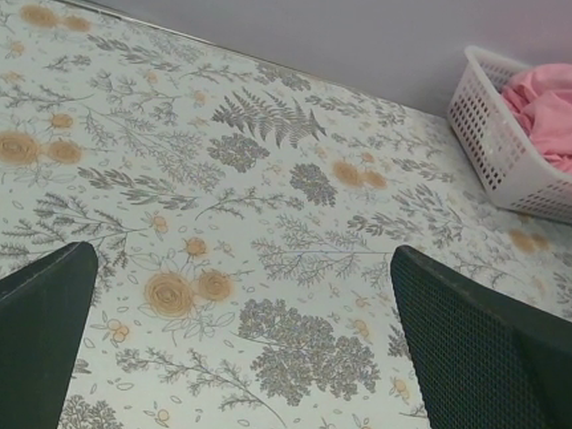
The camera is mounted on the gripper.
Of the spot at pixel [327, 400] and the spot at pixel [380, 41], the lower depth value goes to the spot at pixel [327, 400].
A straight line from the spot at pixel [137, 233] to the spot at pixel [327, 400] would be 20 centimeters long.
Comparing the spot at pixel [543, 132] with the spot at pixel [67, 203], the nearer to the camera is the spot at pixel [67, 203].
The distance between the lens and the spot at pixel [559, 174] is 62 centimeters.
The distance of the spot at pixel [67, 203] from the spot at pixel [264, 395] is about 22 centimeters.
The camera is separated from the spot at pixel [137, 233] by 43 centimeters.
The scene depth at the spot at pixel [264, 395] is 39 centimeters.
